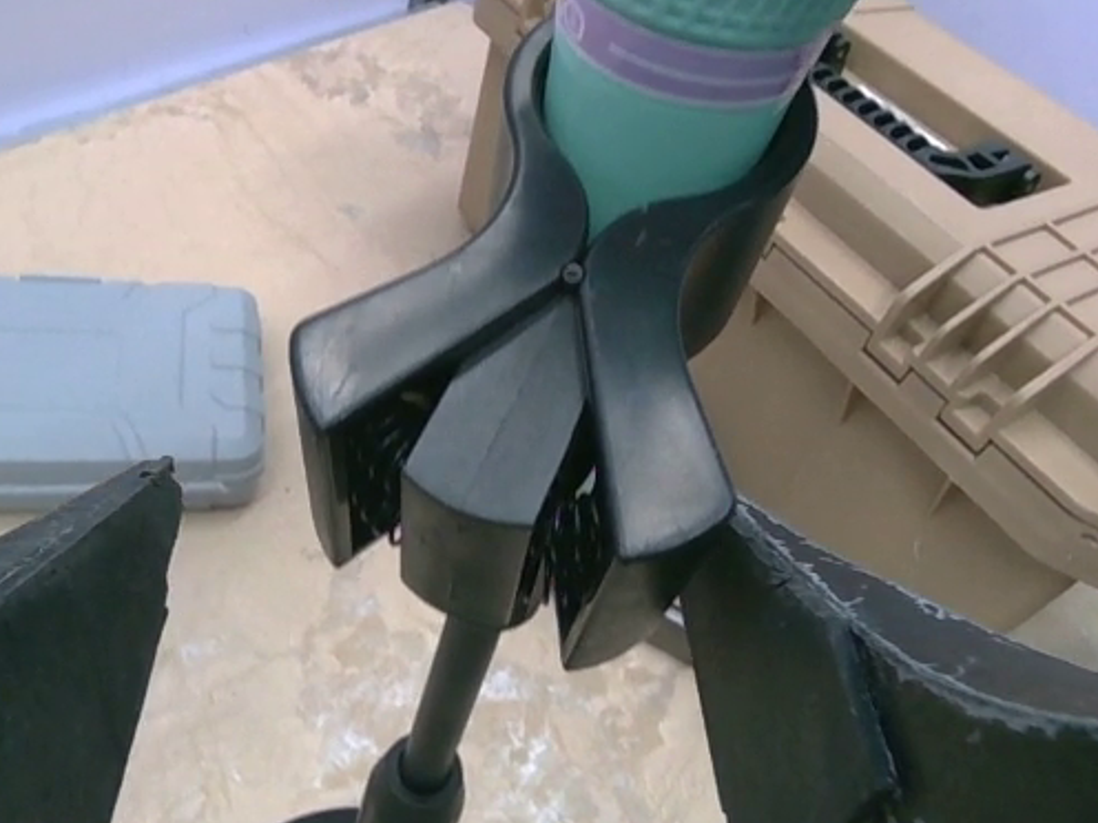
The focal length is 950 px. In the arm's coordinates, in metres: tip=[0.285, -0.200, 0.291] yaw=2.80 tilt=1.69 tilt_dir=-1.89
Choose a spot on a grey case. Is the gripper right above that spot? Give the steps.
Grey case: pixel (23, 383)
Where the gripper would land: (426, 493)
Error right in the picture ≈ -0.156 m
Error up in the picture ≈ 0.213 m
Picture right, in the arm's axes = (cos(yaw), sin(yaw)) = (cos(2.80), sin(2.80)) = (-0.942, 0.335)
Picture up, in the arm's axes = (-sin(yaw), cos(yaw)) = (-0.335, -0.942)
Move = error right · picture right + error up · picture up = -0.156 · (-0.942, 0.335) + 0.213 · (-0.335, -0.942) = (0.076, -0.253) m
Goal = tip + move = (0.285, -0.200) + (0.076, -0.253) = (0.361, -0.453) m
Length of the move = √(0.076² + (-0.253)²) = 0.264 m
Lined up (within 0.02 m)? 0.264 ≥ 0.02, so no
